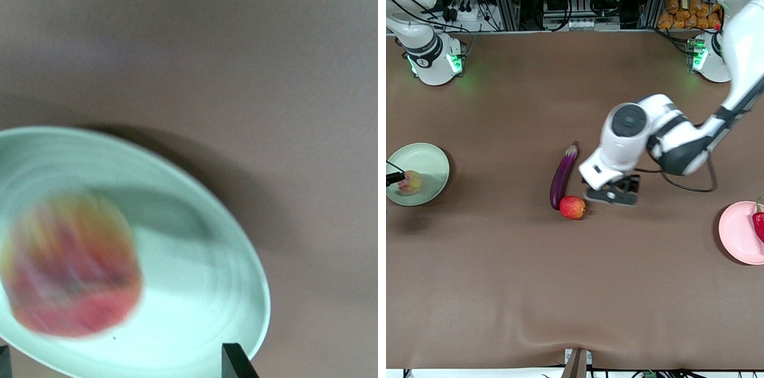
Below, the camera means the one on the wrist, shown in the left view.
Check whether the width of the fruit at pixel column 72, row 267 is under 7 centimetres. (yes/no)
=> No.
Guess how far the plate at pixel column 203, row 277 is from the lens.
=> About 22.3 centimetres.
Tell me the distance between the plate at pixel column 203, row 277 and the fruit at pixel column 72, row 267.
=> About 8.1 centimetres.
how far away is the fruit at pixel column 72, row 267 from the camera in this shot
=> About 20.8 centimetres.
